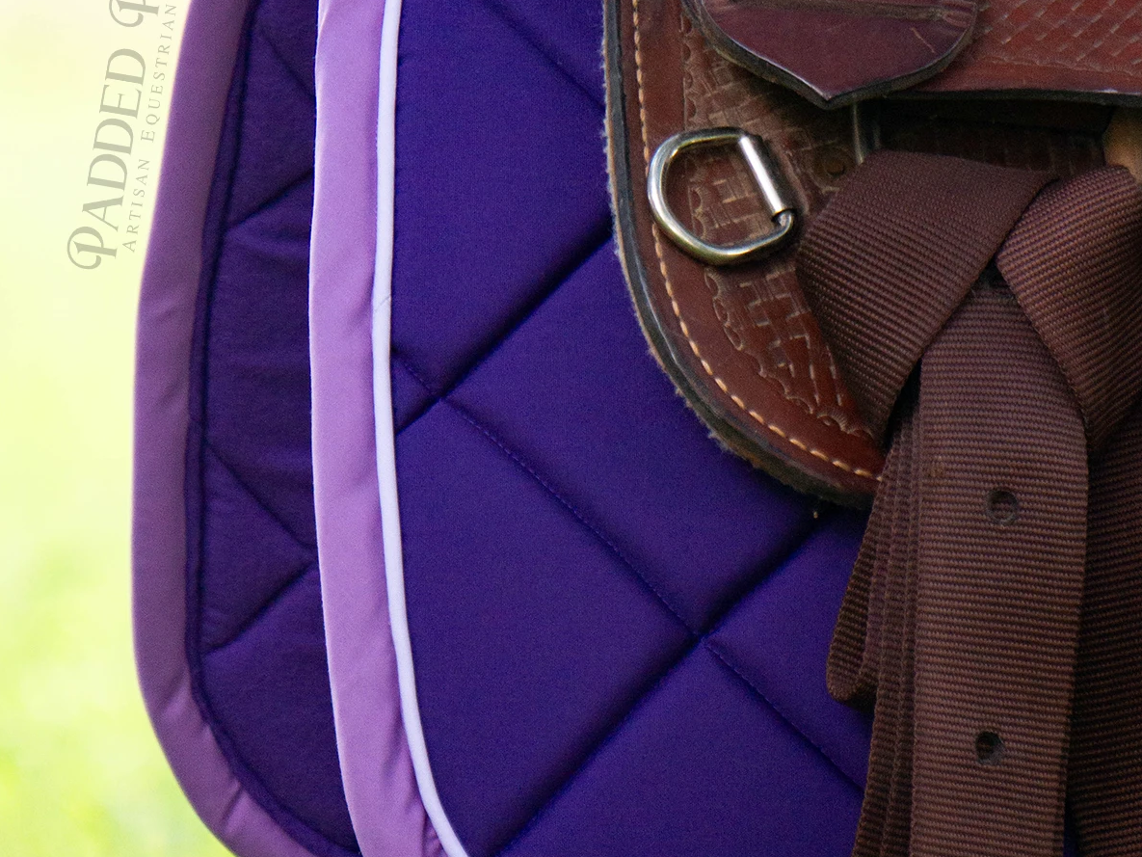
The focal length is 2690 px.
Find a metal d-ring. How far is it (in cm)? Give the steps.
Position in the image: (759, 176)
Edges: (656, 153), (786, 240)
Size in the image = sqrt((786 - 656)^2 + (240 - 153)^2) = 156 px
Actual size: about 4.3 cm
Distance = focal length * actual size / size in the image = 2690 * 4.3 / 156 = 74.1 cm
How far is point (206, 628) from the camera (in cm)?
88.9
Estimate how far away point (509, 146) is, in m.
0.76
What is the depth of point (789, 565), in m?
0.75
